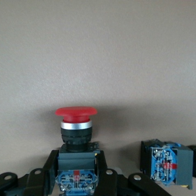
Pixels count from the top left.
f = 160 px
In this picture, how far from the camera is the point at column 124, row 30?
That's 6.7 in.
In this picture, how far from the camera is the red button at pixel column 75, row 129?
That's 5.3 in.
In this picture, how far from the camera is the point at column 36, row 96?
That's 6.3 in.
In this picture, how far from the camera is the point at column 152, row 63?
That's 6.8 in.
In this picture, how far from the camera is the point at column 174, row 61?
That's 6.9 in.
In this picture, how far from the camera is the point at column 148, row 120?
That's 6.8 in.
